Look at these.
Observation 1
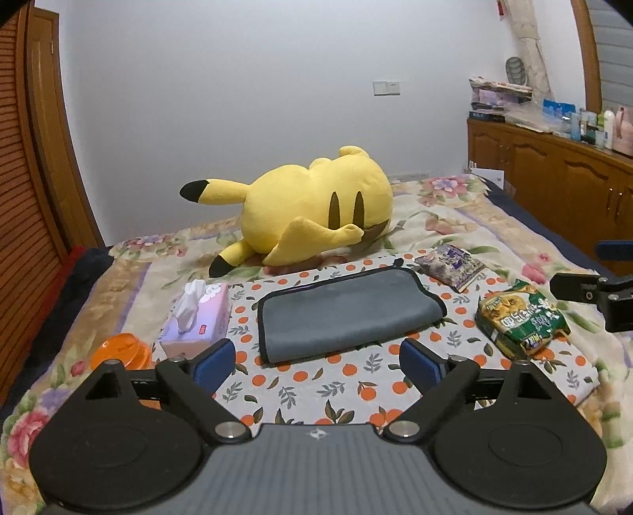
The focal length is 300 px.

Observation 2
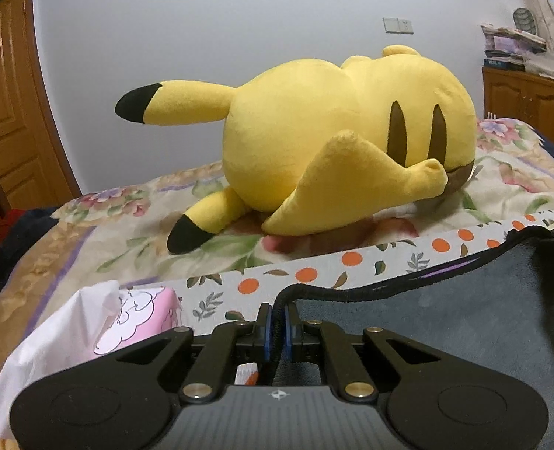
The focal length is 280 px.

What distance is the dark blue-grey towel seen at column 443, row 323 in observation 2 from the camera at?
I'd estimate 0.16 meters.
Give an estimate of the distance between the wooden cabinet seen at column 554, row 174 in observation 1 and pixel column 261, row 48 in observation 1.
Roughly 1.66 meters in a straight line.
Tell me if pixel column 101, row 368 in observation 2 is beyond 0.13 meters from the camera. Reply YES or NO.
NO
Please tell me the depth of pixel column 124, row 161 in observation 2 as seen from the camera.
That's 1.34 meters.
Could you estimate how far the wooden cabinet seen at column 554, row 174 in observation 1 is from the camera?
The wooden cabinet seen at column 554, row 174 in observation 1 sits about 1.04 meters away.
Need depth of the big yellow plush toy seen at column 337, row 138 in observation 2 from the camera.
Around 0.22 meters.
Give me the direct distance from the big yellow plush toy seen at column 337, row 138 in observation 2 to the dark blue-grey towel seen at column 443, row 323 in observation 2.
About 0.17 meters, straight-line.
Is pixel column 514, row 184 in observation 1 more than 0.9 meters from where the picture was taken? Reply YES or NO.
YES
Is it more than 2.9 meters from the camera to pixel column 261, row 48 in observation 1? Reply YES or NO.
NO
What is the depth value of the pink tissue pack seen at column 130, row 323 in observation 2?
0.16 meters, roughly.
